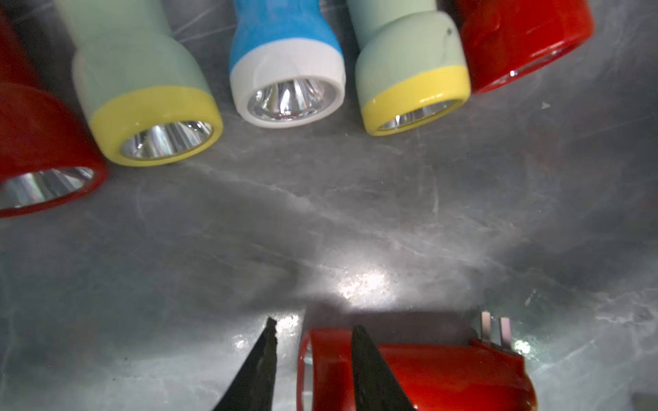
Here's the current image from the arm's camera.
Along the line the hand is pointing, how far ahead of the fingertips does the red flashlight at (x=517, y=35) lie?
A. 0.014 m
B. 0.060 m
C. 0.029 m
B.
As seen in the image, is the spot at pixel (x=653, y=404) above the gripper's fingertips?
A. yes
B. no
B.
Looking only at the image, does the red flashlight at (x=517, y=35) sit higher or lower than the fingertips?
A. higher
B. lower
A.
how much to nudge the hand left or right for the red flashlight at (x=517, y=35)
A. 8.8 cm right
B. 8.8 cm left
A.
